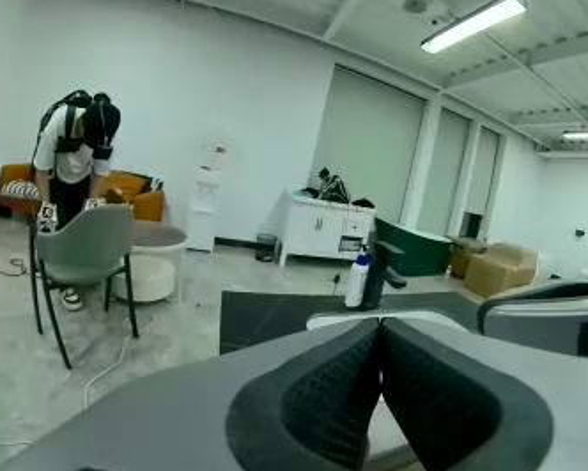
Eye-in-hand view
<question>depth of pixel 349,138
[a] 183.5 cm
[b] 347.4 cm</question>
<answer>b</answer>
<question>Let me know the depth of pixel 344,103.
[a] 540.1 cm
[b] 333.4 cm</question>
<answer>b</answer>
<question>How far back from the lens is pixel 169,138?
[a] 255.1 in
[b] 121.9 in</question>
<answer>b</answer>
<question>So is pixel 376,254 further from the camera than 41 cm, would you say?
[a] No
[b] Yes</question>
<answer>b</answer>
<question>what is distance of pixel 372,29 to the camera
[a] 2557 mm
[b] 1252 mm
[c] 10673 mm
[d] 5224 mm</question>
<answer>a</answer>
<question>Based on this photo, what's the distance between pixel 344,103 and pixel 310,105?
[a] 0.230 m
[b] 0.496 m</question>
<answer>b</answer>
